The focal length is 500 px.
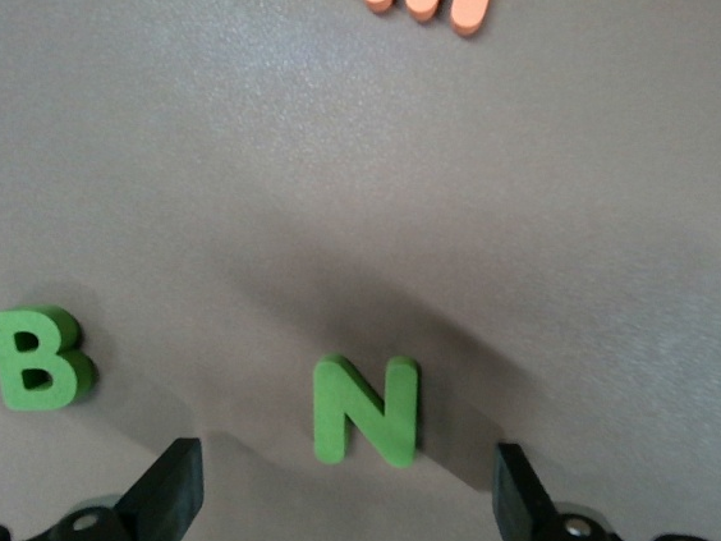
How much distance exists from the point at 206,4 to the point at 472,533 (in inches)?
6.81

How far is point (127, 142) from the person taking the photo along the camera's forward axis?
5.64 inches

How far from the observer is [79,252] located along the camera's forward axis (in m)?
0.15

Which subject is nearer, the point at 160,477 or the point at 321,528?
the point at 160,477

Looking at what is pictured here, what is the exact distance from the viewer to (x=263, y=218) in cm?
14.3

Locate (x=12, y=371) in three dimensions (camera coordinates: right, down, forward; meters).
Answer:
(-0.105, 0.031, 0.152)

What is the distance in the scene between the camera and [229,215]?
144 mm

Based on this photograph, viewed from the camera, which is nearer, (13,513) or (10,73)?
(10,73)

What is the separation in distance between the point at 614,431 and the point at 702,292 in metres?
0.05

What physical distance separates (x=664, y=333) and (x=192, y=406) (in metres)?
0.14

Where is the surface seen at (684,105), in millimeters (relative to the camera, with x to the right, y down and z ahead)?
(84, -43, 125)

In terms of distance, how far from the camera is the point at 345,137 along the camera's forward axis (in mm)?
136

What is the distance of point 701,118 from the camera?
12.5cm

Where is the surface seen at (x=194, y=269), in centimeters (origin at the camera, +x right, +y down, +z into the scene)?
(-4.9, 0.0, 14.8)

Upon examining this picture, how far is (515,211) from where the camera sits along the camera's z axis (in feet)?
0.44

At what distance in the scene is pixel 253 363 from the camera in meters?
0.15

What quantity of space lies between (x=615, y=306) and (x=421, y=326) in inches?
2.16

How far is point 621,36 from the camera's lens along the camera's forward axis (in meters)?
0.12

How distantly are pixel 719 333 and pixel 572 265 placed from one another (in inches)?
1.81

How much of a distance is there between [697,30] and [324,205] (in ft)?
0.35

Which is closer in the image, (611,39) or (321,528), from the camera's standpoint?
(611,39)
